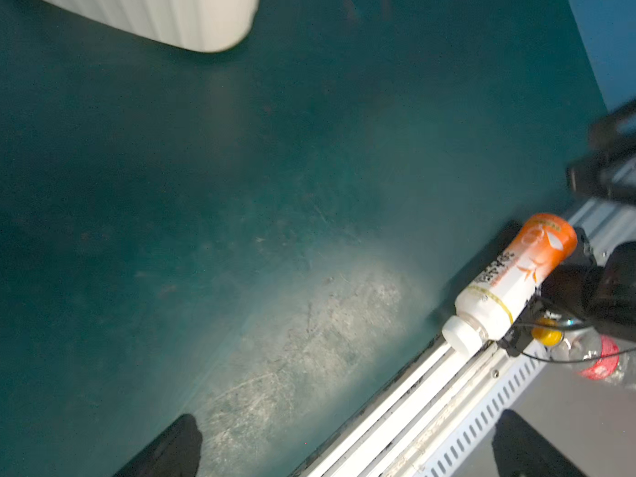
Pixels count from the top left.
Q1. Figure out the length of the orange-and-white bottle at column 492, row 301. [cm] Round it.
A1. about 20 centimetres

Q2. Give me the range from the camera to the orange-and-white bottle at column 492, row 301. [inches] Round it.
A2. about 13 inches

